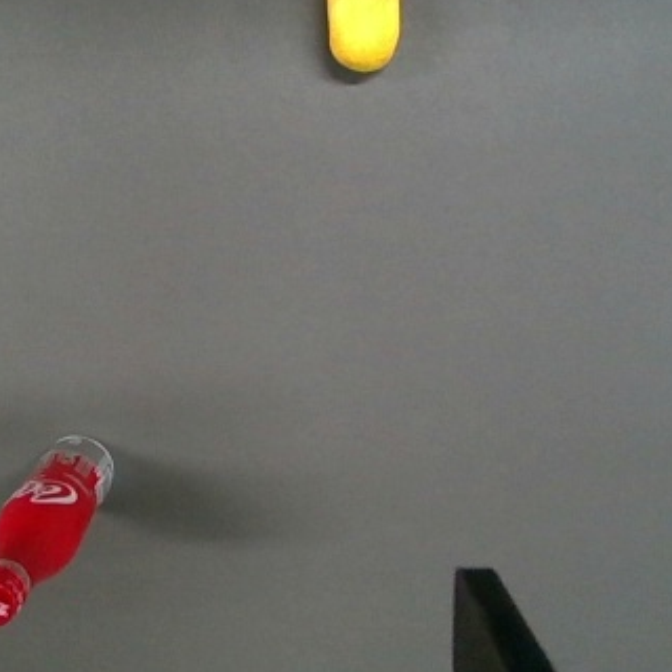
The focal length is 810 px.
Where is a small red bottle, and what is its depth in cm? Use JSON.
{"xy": [43, 532], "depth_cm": 46.8}
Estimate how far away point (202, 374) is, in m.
0.59
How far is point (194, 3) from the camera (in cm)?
54.1
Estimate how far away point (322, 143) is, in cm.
55.7
